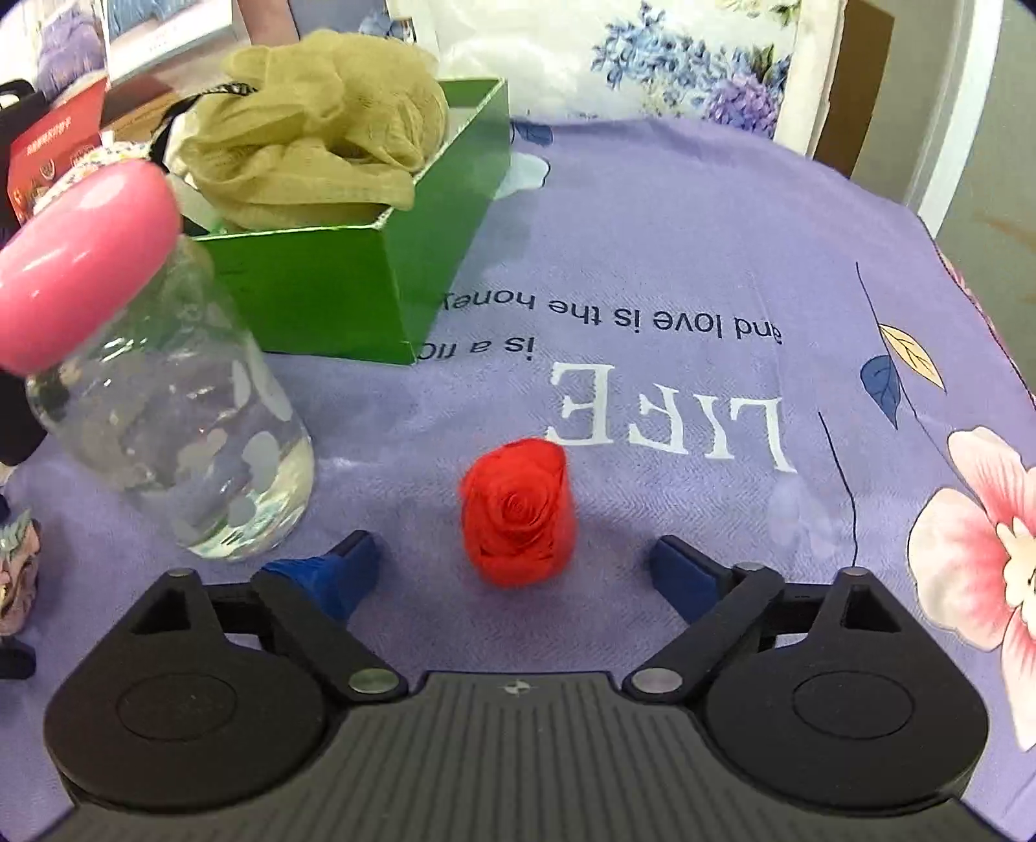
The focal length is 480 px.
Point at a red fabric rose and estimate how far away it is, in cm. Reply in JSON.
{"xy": [518, 512], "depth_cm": 12.6}
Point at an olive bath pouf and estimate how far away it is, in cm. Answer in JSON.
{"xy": [310, 149], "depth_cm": 13.1}
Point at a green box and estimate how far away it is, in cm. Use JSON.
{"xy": [323, 284], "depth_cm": 16.5}
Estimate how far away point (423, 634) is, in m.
0.128
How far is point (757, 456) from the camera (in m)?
0.166
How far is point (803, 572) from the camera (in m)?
0.138
